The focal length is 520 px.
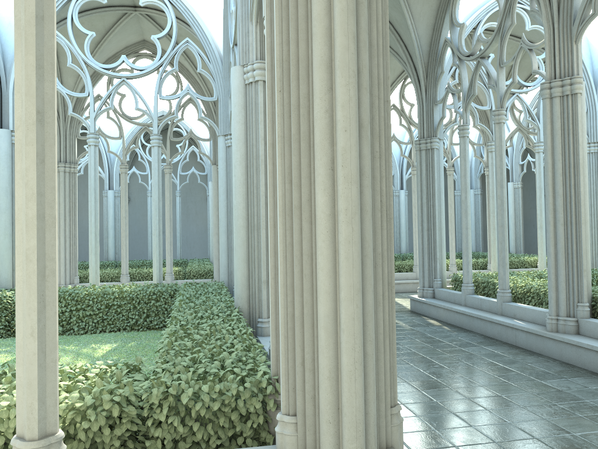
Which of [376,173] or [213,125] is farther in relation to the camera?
[213,125]

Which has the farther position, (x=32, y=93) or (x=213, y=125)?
(x=213, y=125)

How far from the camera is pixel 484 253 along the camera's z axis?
24.0m

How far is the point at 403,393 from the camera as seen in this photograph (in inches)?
234

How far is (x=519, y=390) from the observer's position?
5984 mm

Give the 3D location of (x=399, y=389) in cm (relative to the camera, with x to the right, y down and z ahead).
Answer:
(119, 195, 614)

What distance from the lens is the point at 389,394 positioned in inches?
119

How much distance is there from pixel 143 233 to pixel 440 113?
19.5 meters

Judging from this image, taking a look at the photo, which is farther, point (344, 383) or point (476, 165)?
point (476, 165)

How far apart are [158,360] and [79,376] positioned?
2.02 ft

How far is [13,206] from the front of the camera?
34.2 ft

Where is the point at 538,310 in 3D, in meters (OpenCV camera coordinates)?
(3.83, 1.37, 8.30)

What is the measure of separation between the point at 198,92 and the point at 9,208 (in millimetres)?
7214

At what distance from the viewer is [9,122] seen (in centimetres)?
1059

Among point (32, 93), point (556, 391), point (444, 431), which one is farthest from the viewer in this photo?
point (556, 391)

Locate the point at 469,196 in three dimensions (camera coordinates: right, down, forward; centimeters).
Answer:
(350, -58, 1064)

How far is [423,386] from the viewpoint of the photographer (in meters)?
6.21

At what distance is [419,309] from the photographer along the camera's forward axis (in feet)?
39.6

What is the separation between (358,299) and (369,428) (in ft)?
2.40

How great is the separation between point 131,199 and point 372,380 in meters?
26.4

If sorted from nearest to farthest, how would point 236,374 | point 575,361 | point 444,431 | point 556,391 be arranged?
1. point 236,374
2. point 444,431
3. point 556,391
4. point 575,361

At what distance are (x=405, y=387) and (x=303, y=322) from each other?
374 cm

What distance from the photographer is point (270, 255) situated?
3.41 metres
